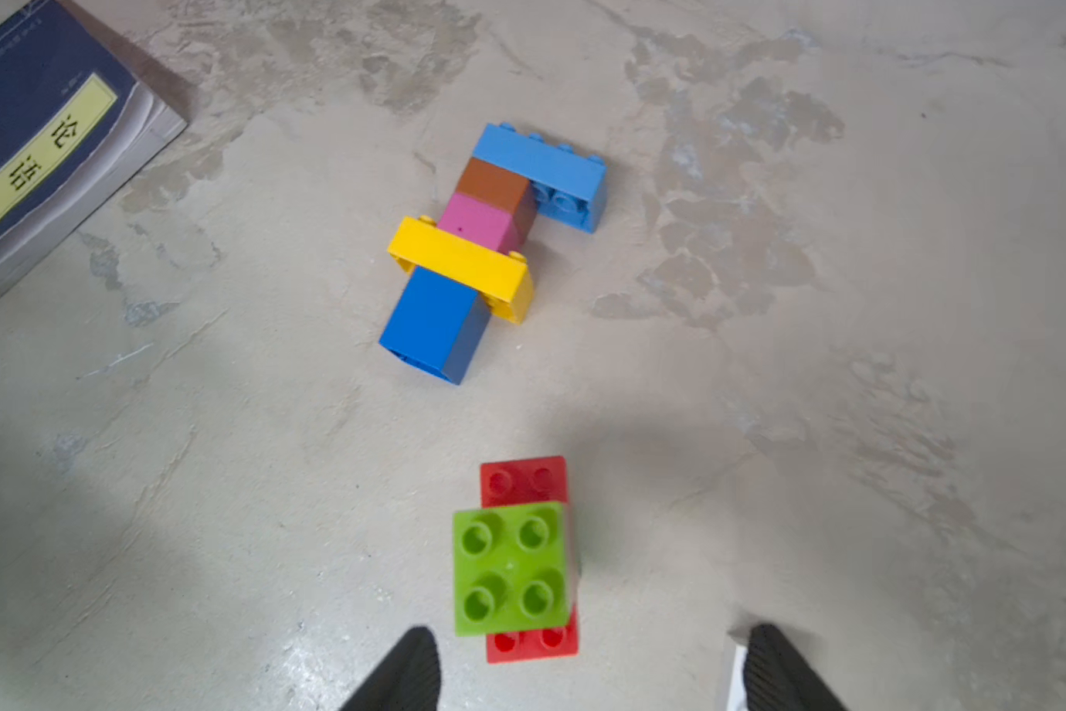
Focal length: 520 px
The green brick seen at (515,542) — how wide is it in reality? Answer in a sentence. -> A gripper closing on the green brick seen at (515,542) needs an opening of about 3.4 centimeters.
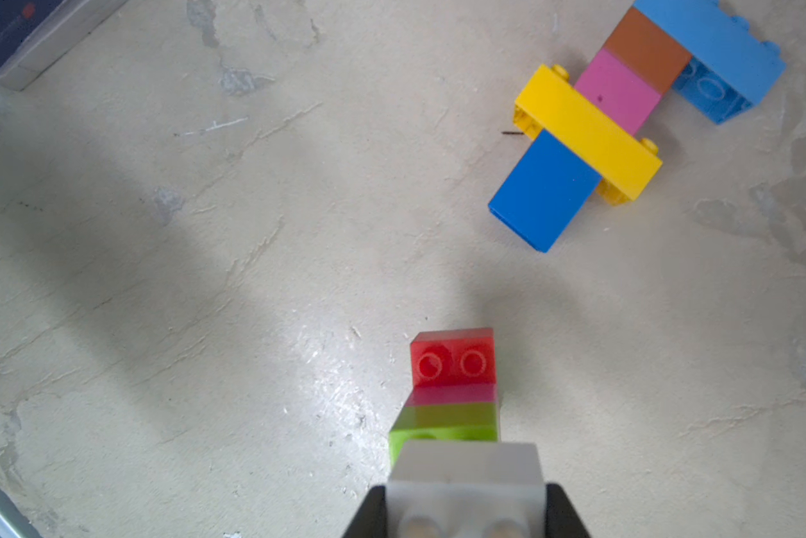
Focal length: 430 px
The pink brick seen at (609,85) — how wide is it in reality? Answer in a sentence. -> A gripper closing on the pink brick seen at (609,85) needs an opening of about 1.9 centimeters.
